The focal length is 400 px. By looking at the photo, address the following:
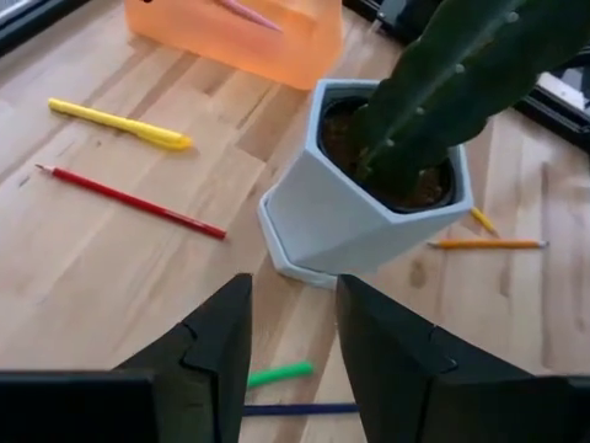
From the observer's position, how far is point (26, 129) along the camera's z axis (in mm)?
338

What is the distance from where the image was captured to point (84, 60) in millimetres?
400

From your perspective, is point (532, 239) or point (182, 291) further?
point (532, 239)

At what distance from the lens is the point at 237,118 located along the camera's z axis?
17.40 inches

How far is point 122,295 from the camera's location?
0.991ft

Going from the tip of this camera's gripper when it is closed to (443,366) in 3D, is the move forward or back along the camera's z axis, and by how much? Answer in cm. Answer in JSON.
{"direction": "back", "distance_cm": 4.7}

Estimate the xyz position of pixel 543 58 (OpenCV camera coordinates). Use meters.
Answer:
(0.122, -0.080, 0.205)

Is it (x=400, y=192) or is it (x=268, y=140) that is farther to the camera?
(x=268, y=140)

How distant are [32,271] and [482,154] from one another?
56.8 cm

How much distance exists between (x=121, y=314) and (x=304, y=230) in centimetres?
15.6

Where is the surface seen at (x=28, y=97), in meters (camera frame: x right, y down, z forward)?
(-0.250, -0.116, 0.354)

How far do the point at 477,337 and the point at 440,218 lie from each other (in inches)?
7.93

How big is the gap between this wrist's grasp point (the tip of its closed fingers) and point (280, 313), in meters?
0.246

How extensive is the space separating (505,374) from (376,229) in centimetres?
20.4

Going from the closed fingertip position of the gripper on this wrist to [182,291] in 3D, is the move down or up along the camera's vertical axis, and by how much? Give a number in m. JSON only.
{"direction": "down", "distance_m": 0.037}

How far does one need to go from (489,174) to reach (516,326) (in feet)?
0.716

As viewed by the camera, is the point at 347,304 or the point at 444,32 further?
the point at 444,32

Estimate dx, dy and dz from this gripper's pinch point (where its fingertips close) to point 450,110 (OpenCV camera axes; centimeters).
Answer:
(8.6, -8.3, 12.3)

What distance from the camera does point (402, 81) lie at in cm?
25.3

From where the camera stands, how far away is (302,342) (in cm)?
34.2

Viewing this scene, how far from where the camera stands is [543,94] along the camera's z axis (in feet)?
2.301

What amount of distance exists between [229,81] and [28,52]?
0.684 ft

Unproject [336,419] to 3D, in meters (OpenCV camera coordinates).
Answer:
(0.033, 0.159, 0.321)

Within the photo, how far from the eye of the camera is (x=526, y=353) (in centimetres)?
43.3

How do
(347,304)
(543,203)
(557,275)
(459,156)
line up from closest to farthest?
(347,304) < (459,156) < (557,275) < (543,203)

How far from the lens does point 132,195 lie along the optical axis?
1.138 ft

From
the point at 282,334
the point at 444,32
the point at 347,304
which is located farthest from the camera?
the point at 282,334
